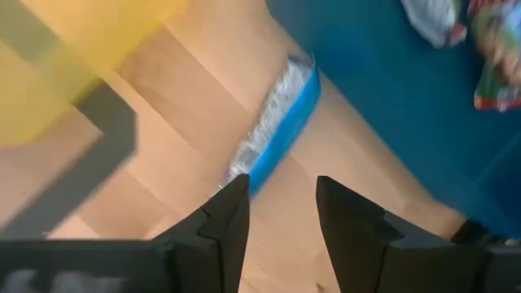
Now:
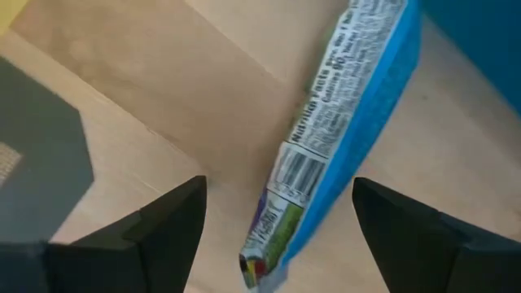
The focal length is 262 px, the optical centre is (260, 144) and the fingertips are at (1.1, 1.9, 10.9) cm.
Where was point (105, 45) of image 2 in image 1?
[157, 81]
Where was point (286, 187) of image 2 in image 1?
[240, 163]
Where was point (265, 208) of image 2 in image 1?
[229, 172]
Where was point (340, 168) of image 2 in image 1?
[268, 157]
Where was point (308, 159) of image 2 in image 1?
[255, 151]
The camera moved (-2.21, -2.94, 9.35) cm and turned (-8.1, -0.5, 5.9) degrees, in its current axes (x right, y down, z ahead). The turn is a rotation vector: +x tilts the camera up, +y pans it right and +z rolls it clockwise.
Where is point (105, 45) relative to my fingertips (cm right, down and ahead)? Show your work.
In image 1: (157, 81)
Lens distortion: small
With the camera's turn undone = (157, 81) rotated by (8.1, 0.5, -5.9) degrees = (147, 52)
Disparity in x = 147 - 105 = 42 px
Pixels from centre = 147 - 260 = -113 px
Depth = (focal length * move right - pixels from centre * move ahead) / disparity = (262 * (-2.21) - (-113) * 9.35) / 42 = (-579.02 - (-1056.55)) / 42 = 477.53 / 42 = 11.4 cm
Right of the camera = (x - centre x) * depth / focal length = (105 - 260) * 11.4 / 262 = -6.7 cm
Down from the camera = (y - centre y) * depth / focal length = (45 - 144) * 11.4 / 262 = -4.3 cm
From the fingertips = (right, down, depth) - fingertips = (-6.7, -4.3, 11.4) - (1.1, 1.9, 10.9) = (-7.8, -6.2, 0.5) cm
Between the fingers? no
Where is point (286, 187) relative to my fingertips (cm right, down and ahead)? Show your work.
In image 1: (240, 163)
Lens distortion: small
With the camera's turn undone = (240, 163) rotated by (8.1, 0.5, -5.9) degrees = (242, 128)
Disparity in y = 128 - 187 = -59 px
Pixels from centre = 128 - 144 = -16 px
Depth = (focal length * move down - pixels from centre * move ahead) / disparity = (262 * (-2.94) - (-16) * 9.35) / (-59) = (-770.28 - (-149.6)) / (-59) = -620.68 / (-59) = 10.5 cm
Right of the camera = (x - centre x) * depth / focal length = (286 - 260) * 10.5 / 262 = 1.0 cm
Down from the camera = (y - centre y) * depth / focal length = (187 - 144) * 10.5 / 262 = 1.7 cm
From the fingertips = (right, down, depth) - fingertips = (1.0, 1.7, 10.5) - (1.1, 1.9, 10.9) = (-0.1, -0.2, -0.4) cm
Between the fingers? yes
